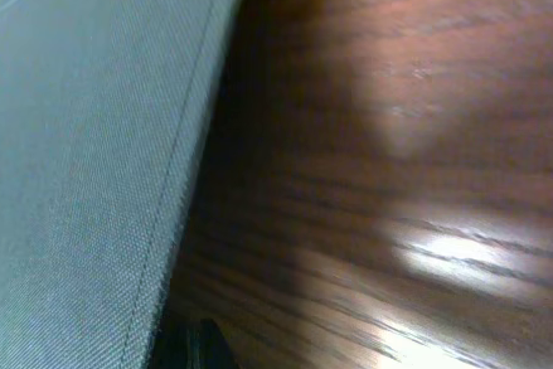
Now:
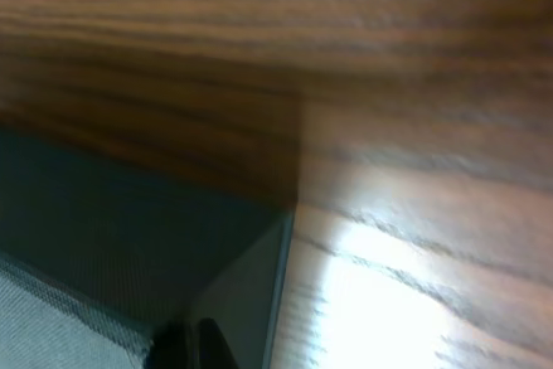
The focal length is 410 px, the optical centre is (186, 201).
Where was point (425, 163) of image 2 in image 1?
out of view
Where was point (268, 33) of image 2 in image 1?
[310, 309]
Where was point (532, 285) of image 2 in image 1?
out of view
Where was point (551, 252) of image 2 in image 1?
out of view
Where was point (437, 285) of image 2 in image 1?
out of view
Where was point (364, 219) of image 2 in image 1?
out of view
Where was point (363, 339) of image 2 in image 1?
out of view
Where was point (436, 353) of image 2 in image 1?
out of view
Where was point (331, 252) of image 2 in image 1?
out of view
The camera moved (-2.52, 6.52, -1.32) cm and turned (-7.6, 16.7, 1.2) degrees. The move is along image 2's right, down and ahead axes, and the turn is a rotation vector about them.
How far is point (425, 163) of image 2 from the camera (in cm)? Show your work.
In image 1: out of view, so can't triangulate
Estimated depth ≈ 11.4 cm
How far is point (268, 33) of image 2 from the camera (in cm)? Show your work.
In image 1: (310, 309)
Lens distortion: small
Without the rotation = (310, 309) rotated by (7.6, -16.7, -1.2) degrees = (187, 248)
Parallax in y = 248 − 33 = 215 px
Pixels from centre = 248 − 201 = 47 px
Depth = (focal length × move down − pixels from centre × move ahead) / parallax = (410 × 6.52 − 47 × (-1.32)) / 215 = (2673.2 − (-62.04)) / 215 = 2735.24 / 215 = 12.7 cm
